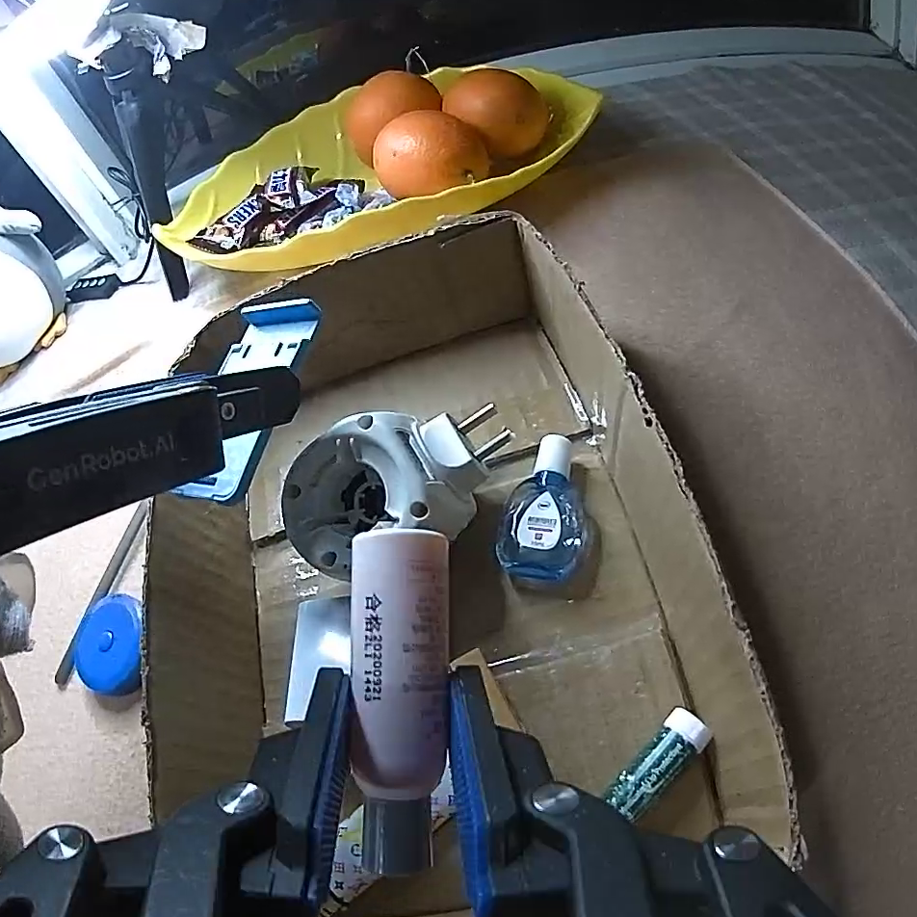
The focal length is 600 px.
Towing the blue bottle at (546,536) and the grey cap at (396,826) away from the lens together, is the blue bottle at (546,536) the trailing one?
no

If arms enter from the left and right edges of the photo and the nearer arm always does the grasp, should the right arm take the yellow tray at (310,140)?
no

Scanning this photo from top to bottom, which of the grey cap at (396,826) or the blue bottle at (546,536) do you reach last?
the grey cap

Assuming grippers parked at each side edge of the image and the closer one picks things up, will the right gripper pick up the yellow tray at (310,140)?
no

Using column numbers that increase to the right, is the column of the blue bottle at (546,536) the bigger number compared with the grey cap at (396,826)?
yes

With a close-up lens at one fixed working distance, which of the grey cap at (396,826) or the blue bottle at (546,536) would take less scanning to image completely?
the grey cap

